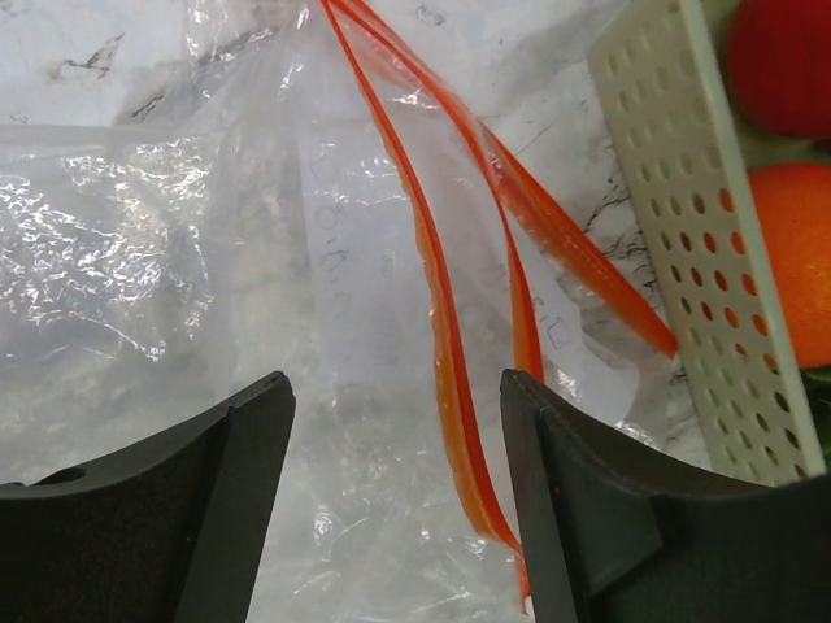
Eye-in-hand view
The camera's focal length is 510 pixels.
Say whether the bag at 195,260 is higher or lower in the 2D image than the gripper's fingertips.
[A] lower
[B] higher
[B]
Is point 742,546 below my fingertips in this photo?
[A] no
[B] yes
[B]
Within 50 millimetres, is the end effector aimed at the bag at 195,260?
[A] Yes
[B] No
[B]
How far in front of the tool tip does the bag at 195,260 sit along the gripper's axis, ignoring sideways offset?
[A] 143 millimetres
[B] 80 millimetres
[B]
